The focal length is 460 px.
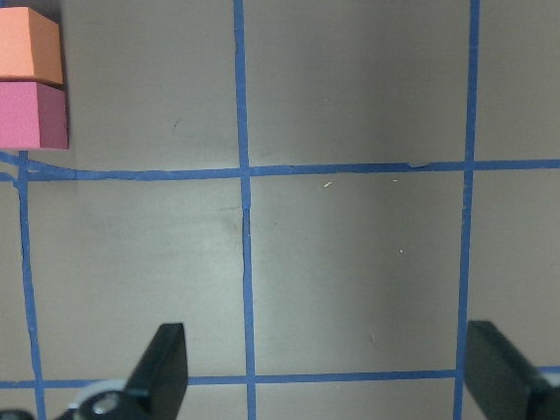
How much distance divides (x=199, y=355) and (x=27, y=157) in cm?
28.0

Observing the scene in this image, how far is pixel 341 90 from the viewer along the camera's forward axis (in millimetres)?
487

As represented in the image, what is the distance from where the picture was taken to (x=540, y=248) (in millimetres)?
501

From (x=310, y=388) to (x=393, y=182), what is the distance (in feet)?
0.808

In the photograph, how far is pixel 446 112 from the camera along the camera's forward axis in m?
0.490

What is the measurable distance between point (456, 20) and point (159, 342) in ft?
1.581

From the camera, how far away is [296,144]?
49.0 cm

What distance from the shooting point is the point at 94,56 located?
481mm

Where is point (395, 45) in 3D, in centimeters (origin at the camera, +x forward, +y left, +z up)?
(48.4, -12.2, 17.4)

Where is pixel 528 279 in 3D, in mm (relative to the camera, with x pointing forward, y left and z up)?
(503, -277, -78)

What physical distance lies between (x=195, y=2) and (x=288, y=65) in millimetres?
115

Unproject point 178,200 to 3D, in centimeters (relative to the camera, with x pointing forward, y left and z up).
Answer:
(49.3, 10.8, 1.0)

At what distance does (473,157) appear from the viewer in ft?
1.610

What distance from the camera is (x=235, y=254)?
49.7 centimetres

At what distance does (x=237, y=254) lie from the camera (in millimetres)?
497

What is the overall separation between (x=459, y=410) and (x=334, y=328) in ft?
0.563

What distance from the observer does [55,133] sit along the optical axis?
465 mm

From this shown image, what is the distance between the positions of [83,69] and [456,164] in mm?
405
